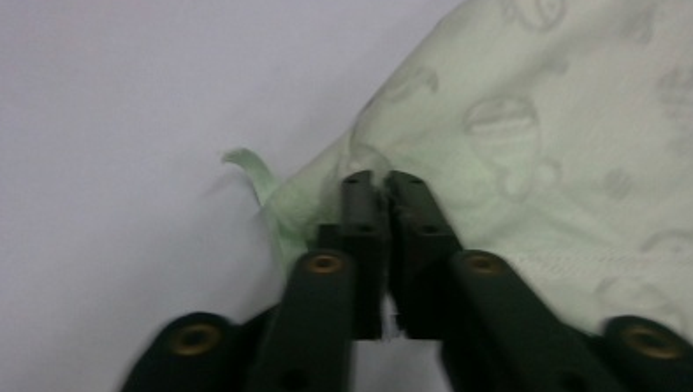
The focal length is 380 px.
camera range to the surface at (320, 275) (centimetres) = 6.9
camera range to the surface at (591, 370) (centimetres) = 4.9
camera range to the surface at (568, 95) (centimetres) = 13.7
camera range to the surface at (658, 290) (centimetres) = 10.2
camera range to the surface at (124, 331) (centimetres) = 10.9
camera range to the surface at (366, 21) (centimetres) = 15.3
